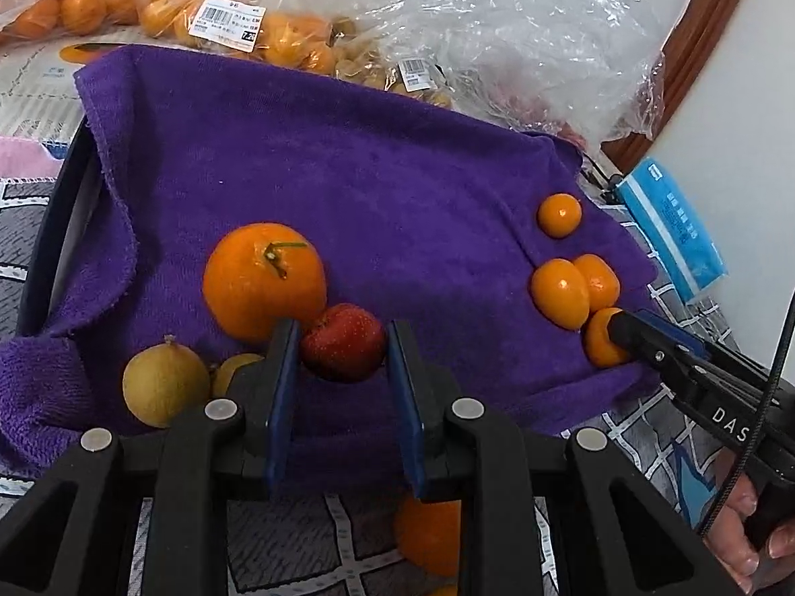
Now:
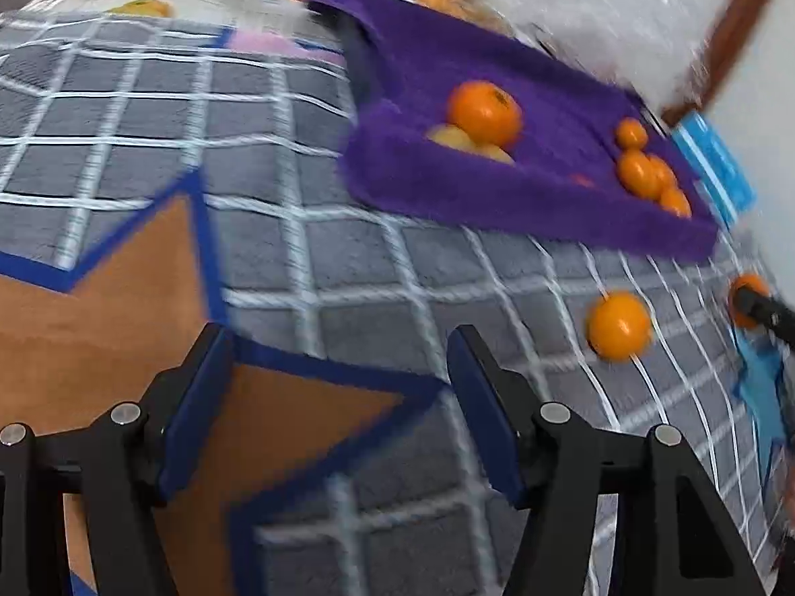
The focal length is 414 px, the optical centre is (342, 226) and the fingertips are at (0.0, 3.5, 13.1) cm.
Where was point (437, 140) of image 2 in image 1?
[129, 390]
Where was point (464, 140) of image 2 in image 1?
[187, 370]
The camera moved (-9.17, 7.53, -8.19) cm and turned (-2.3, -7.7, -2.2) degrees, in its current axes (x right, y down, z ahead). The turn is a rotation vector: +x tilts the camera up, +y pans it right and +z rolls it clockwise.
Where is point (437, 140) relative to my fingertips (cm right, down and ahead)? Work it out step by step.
In image 1: (129, 390)
Lens distortion: too large to triangulate
Depth ≈ 18.8 cm
Right of the camera ≈ 4.5 cm
Down from the camera ≈ -4.0 cm
From the fingertips = (right, down, depth) − fingertips = (4.5, -4.0, 18.8) − (0.0, 3.5, 13.1) = (4.5, -7.5, 5.7) cm
Would closing now pinch that exact spot? no
